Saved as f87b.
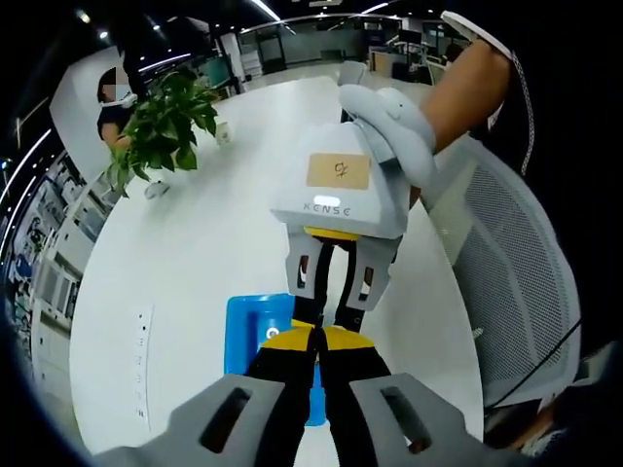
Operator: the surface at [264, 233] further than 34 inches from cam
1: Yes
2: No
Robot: 2: No
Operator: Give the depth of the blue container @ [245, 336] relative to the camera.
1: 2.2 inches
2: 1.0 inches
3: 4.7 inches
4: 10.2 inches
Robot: 4: 10.2 inches
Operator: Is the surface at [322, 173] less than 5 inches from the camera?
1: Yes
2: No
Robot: 1: Yes
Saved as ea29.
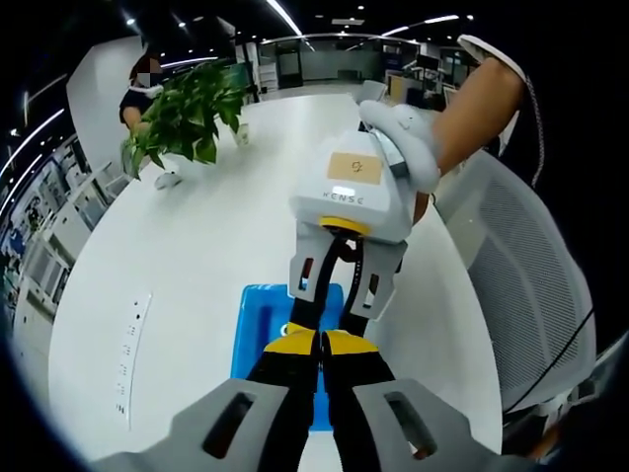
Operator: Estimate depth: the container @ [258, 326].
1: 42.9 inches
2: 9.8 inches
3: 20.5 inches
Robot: 2: 9.8 inches
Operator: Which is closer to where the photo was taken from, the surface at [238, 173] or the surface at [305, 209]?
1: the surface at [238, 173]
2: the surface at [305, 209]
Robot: 2: the surface at [305, 209]
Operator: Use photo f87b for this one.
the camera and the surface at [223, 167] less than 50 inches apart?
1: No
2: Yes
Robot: 2: Yes
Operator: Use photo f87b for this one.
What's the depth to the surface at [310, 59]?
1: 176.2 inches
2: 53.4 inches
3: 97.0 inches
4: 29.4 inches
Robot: 1: 176.2 inches
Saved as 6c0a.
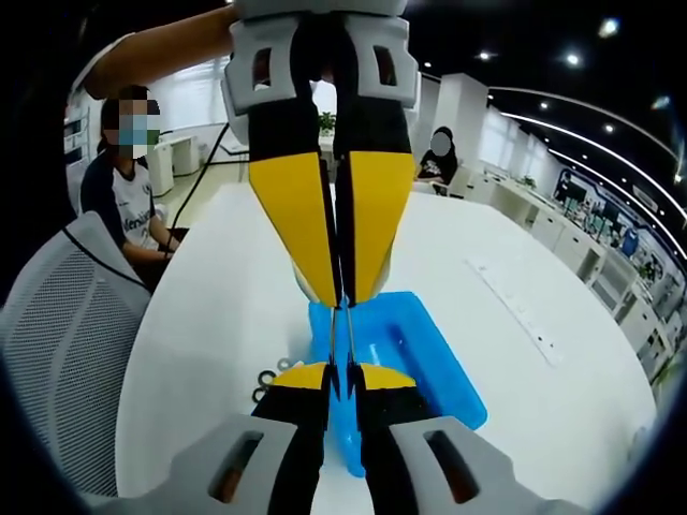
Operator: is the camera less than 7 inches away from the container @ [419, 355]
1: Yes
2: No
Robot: 2: No
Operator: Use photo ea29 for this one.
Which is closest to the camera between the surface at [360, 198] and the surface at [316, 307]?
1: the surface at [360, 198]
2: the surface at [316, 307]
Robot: 1: the surface at [360, 198]
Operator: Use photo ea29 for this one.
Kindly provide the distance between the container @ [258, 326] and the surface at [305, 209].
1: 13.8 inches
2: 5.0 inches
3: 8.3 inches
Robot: 3: 8.3 inches
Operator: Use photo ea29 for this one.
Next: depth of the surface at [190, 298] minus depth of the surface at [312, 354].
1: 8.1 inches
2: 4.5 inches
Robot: 1: 8.1 inches
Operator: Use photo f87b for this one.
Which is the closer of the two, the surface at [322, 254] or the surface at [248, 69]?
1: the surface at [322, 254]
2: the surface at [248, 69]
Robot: 1: the surface at [322, 254]
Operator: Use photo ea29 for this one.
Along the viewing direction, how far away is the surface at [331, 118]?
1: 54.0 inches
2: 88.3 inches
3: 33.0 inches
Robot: 3: 33.0 inches
